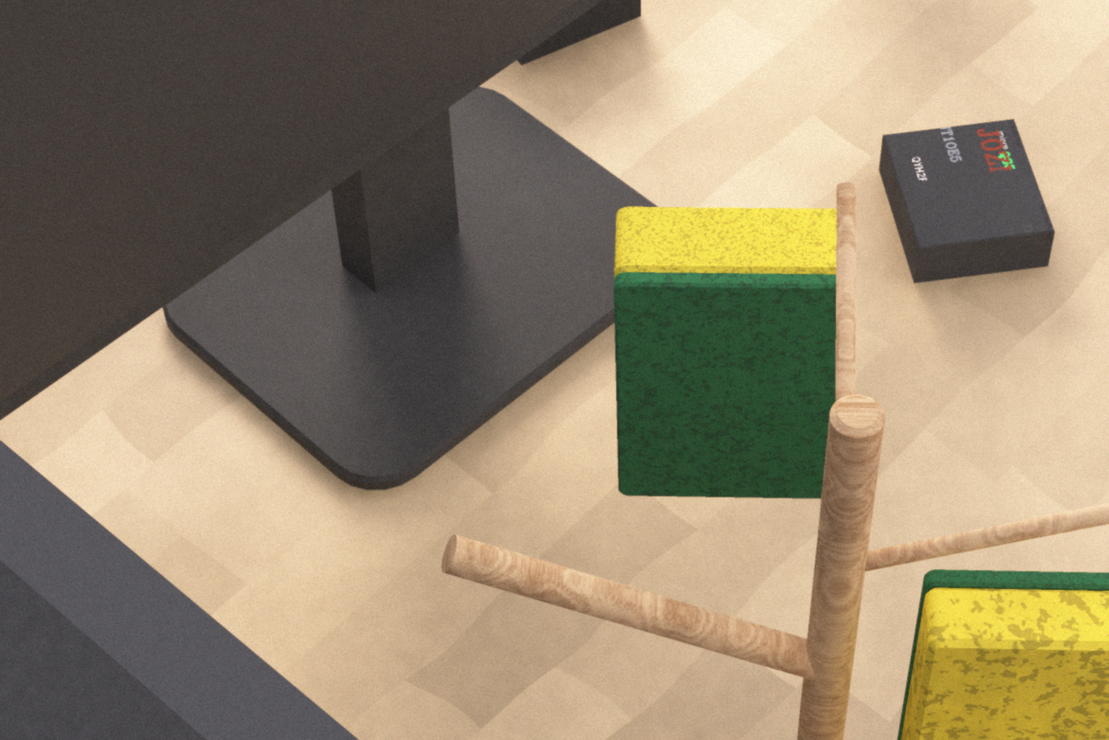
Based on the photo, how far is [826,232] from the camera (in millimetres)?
783

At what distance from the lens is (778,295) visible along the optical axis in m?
0.77

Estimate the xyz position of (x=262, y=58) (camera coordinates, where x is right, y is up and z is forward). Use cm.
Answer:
(-12.0, 12.8, 101.1)

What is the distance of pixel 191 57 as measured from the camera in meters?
0.98

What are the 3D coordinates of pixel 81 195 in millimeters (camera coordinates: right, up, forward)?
(-188, 69, 977)

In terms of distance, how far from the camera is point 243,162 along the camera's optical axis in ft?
3.42

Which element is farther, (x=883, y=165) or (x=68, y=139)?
(x=883, y=165)

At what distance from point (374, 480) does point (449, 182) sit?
0.16 m

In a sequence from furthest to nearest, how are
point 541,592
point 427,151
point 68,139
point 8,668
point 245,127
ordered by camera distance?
1. point 427,151
2. point 245,127
3. point 68,139
4. point 541,592
5. point 8,668

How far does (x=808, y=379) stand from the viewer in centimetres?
80.6

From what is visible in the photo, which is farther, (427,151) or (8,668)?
(427,151)

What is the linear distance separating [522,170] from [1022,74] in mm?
270

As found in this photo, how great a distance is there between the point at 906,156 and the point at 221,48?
384mm

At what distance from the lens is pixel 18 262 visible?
3.192 ft

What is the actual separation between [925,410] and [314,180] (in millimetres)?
305

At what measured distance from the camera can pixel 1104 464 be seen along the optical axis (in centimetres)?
112.9

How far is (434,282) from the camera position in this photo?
119.5 centimetres
